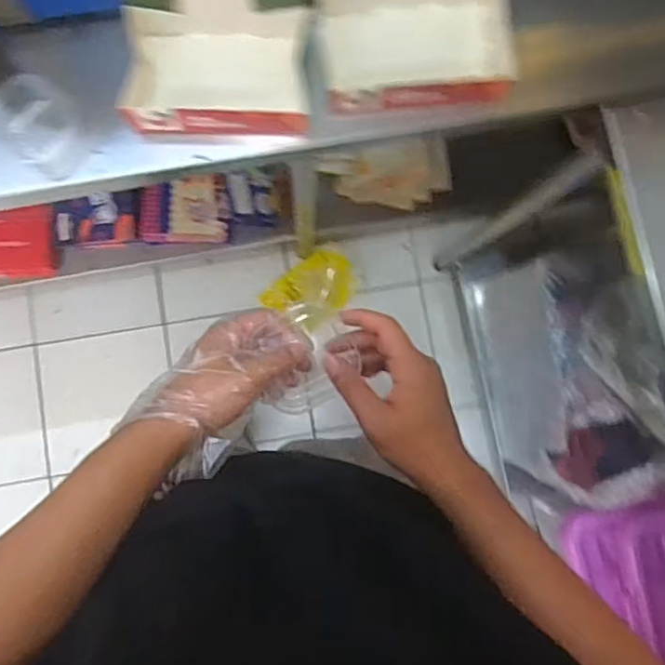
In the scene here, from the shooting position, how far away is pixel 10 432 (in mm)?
1380

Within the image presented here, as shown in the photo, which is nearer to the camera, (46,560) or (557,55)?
(46,560)

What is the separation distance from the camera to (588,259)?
40.78 inches

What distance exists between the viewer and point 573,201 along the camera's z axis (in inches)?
40.12

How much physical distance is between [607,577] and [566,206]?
61.1 cm

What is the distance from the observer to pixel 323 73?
24.29 inches

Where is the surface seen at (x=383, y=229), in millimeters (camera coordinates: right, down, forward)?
(119, -242, 1417)

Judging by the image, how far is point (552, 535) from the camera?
127.6cm

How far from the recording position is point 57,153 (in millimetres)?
603

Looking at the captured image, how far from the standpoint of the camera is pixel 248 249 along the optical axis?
1.433 metres

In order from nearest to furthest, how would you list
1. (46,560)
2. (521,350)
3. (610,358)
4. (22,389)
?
(46,560), (610,358), (521,350), (22,389)

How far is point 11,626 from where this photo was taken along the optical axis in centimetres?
34.2

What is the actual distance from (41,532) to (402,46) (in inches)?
21.40

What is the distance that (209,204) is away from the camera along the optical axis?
3.845 feet

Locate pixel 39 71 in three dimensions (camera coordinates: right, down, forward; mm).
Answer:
(-279, -249, 560)

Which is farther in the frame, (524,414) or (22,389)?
(22,389)

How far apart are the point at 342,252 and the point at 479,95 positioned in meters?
0.839

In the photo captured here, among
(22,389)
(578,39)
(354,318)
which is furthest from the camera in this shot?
(22,389)

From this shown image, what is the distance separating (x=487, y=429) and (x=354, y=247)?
1.628 ft

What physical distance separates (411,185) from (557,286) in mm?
385

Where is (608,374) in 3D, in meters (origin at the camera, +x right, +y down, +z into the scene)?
(0.405, 0.059, 0.920)

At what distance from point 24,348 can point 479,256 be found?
3.362 feet

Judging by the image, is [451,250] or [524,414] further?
[451,250]
